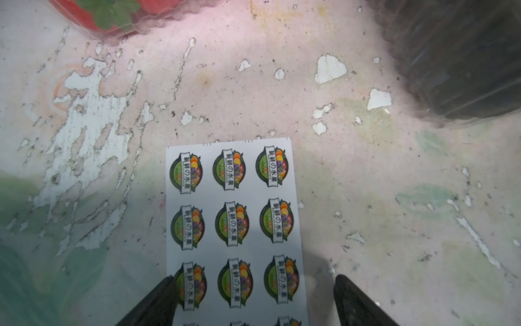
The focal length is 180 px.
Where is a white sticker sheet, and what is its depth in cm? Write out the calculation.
Position in the image: (236, 266)
Edge pixels: (166, 242), (299, 231)
Span in pixels = √((299 - 166)² + (242 - 231)²) = 133 px
Actual span ≈ 7.3 cm
Depth = focal length · actual span / span in pixels = 180 · 7.3 / 133 = 9.9 cm
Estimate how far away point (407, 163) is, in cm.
10.5
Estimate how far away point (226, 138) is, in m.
0.107
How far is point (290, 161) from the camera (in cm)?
10.5
